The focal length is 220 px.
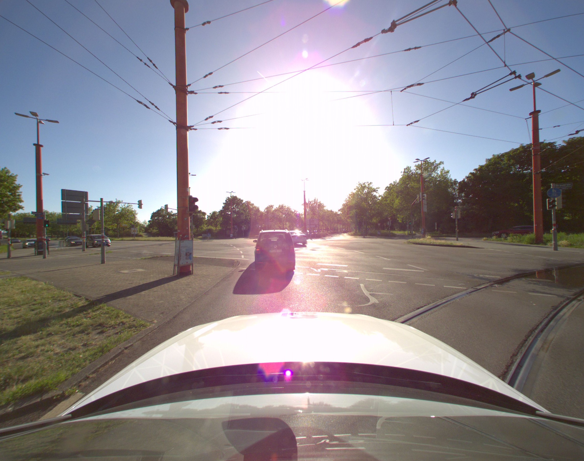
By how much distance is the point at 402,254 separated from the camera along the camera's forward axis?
1273 centimetres

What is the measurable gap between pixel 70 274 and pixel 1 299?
3460mm

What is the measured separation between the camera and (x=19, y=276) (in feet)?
24.4

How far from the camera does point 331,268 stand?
885 cm

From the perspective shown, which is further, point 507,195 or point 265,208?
point 265,208

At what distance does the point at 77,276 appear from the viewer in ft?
24.4

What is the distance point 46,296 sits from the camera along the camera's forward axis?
205 inches

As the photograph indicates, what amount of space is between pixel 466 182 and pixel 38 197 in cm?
5485

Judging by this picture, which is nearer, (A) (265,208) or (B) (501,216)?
(B) (501,216)

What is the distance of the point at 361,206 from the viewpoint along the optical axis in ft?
181

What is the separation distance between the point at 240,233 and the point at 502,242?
70298mm

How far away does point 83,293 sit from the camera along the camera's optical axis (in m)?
5.28

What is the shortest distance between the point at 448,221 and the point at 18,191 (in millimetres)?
77487

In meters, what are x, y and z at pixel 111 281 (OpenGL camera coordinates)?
(-5.51, -1.55, -6.52)

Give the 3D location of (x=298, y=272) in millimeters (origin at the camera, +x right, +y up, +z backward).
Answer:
(80, -1596, -8195)

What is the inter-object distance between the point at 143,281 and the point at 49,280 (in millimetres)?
2377

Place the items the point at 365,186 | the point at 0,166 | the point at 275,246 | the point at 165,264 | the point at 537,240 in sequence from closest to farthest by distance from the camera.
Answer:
the point at 275,246 → the point at 165,264 → the point at 537,240 → the point at 0,166 → the point at 365,186

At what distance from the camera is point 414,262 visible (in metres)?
10.0

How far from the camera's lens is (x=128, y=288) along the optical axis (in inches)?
226

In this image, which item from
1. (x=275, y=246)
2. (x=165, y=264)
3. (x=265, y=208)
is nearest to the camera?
(x=275, y=246)

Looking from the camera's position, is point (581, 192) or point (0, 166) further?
point (0, 166)

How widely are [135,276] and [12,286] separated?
271 cm

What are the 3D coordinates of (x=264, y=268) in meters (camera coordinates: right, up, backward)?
(-1.30, -1.60, -8.94)
